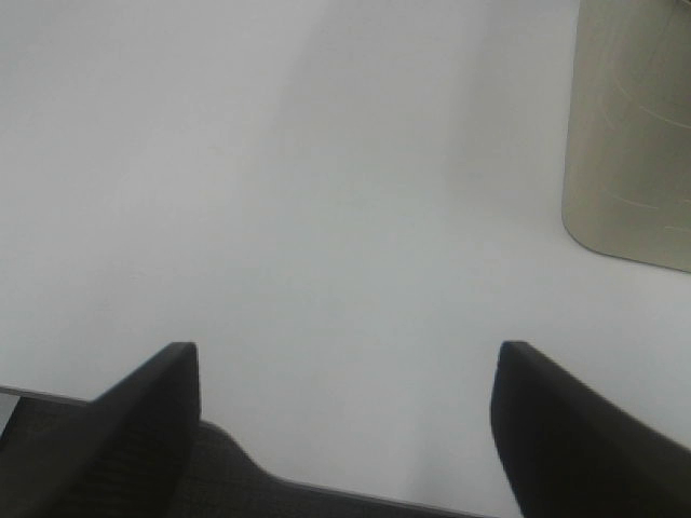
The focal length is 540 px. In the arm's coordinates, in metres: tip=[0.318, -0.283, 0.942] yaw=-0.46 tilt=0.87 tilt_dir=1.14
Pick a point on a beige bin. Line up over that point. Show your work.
Beige bin: pixel (627, 182)
Spot straight below the gripper: (346, 479)
Gap right in the image ≈ 0.168 m
Gap up in the image ≈ 0.157 m
Image right, in the arm's axes = (cos(yaw), sin(yaw)) = (cos(-0.46), sin(-0.46)) = (0.896, -0.444)
Image up, in the arm's axes = (-sin(yaw), cos(yaw)) = (0.444, 0.896)
Move = gap right * image right + gap up * image up = 0.168 * (0.896, -0.444) + 0.157 * (0.444, 0.896) = (0.220, 0.066) m
New position = tip + move = (0.318, -0.283) + (0.220, 0.066) = (0.538, -0.217) m
Distance to move = sqrt(0.220^2 + 0.066^2) = 0.230 m
Lined up to begin with (within 0.02 m)? 0.230 >= 0.02, so no
